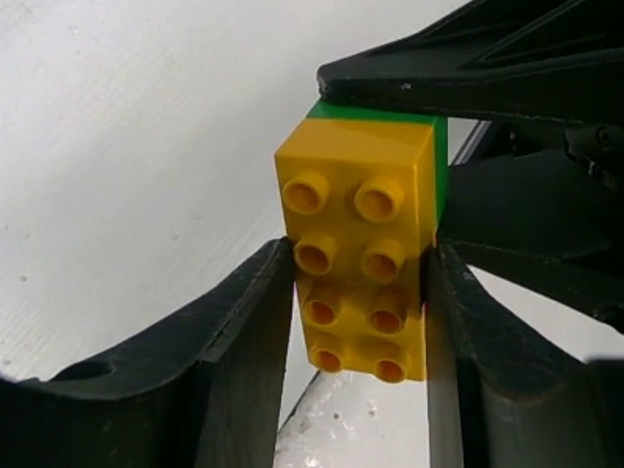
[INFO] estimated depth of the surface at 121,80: 31.7 cm
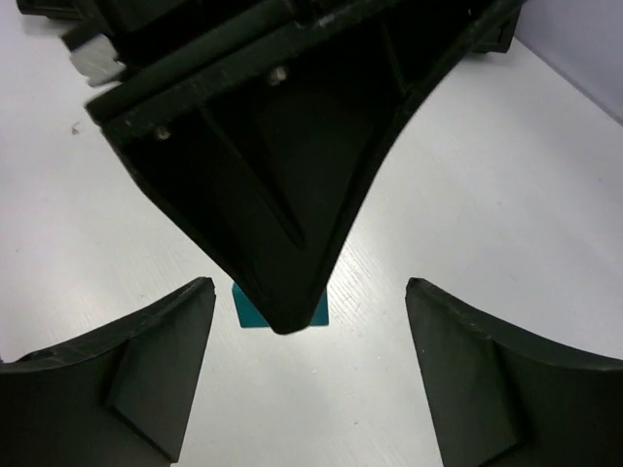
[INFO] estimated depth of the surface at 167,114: 7.6 cm
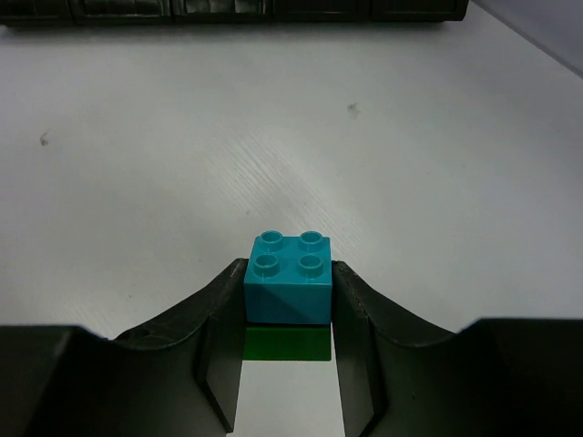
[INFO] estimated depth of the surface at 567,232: 37.0 cm
